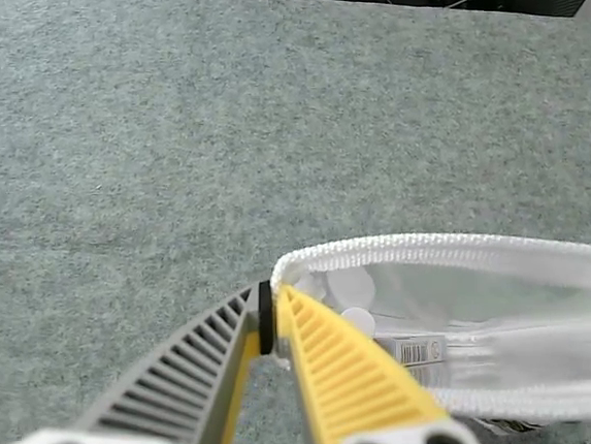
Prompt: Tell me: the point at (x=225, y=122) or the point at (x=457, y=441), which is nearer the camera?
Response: point at (x=457, y=441)

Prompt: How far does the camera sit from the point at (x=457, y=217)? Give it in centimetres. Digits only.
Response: 32.6

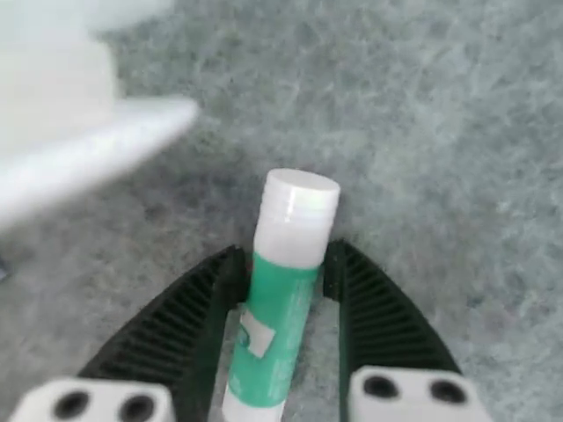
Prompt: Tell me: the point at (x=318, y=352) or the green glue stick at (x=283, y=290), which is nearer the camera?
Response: green glue stick at (x=283, y=290)

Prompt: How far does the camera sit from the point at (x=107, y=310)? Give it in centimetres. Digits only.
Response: 13.0

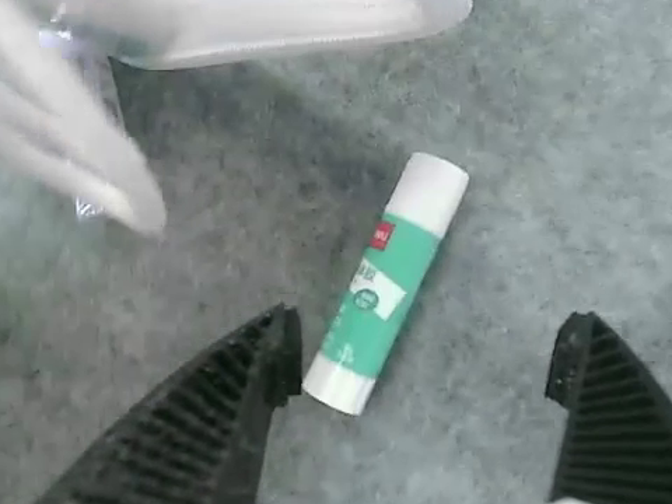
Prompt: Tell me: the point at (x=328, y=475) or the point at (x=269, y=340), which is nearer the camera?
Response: point at (x=269, y=340)

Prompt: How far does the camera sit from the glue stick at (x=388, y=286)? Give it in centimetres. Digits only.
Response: 18.3

